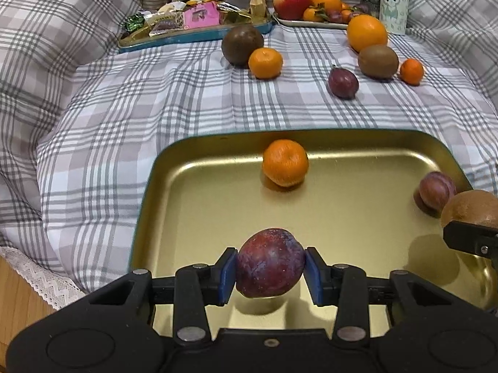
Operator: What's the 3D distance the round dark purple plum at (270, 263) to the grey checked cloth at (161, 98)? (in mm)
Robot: Around 279mm
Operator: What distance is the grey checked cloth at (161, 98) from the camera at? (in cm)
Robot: Around 31.5cm
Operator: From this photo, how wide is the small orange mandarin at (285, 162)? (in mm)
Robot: Around 43mm
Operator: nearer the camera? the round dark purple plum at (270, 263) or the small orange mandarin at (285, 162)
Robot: The round dark purple plum
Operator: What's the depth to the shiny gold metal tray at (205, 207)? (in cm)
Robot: Around 24.5cm
